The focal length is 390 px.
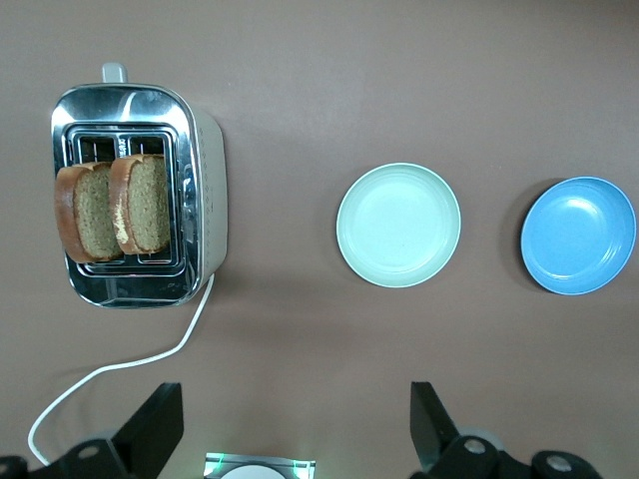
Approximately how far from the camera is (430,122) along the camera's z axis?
0.60 m

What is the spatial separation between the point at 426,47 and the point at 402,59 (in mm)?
41

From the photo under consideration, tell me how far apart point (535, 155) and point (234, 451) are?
2.375 ft

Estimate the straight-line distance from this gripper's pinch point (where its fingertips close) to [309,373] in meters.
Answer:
0.53

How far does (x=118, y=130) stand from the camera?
0.41 meters

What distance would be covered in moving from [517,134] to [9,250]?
0.82 m

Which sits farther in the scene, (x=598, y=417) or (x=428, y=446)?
(x=598, y=417)

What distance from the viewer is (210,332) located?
2.114 ft

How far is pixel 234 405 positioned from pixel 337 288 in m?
0.28

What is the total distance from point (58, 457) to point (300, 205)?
0.61 meters

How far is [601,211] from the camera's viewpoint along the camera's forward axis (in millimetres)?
638

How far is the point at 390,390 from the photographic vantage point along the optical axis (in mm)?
683

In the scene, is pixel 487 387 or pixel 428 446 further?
pixel 487 387

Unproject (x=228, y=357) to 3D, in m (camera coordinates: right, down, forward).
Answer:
(-0.160, 0.193, 0.654)

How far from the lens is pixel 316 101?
589 millimetres

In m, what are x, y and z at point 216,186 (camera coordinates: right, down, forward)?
(-0.143, -0.078, 0.520)

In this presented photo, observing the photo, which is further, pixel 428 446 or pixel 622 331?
pixel 622 331

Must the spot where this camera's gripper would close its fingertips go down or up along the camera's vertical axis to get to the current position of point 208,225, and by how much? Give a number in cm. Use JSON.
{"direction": "up", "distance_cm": 8.5}

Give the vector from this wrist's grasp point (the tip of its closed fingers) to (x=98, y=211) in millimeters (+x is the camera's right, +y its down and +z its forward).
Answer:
(-229, -97, 247)

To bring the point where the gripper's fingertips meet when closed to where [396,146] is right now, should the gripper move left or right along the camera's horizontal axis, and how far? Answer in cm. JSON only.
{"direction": "right", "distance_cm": 12.7}

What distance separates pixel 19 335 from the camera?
0.62 m

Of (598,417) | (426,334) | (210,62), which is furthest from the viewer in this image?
(598,417)

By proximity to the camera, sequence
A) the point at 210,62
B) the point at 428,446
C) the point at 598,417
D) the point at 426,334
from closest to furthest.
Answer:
the point at 428,446, the point at 210,62, the point at 426,334, the point at 598,417

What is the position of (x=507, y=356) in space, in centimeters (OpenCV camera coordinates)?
(33.0, 20.1, 68.5)

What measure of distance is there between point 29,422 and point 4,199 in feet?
1.24

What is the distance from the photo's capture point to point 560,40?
0.59 metres

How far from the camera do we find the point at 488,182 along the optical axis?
2.056 ft
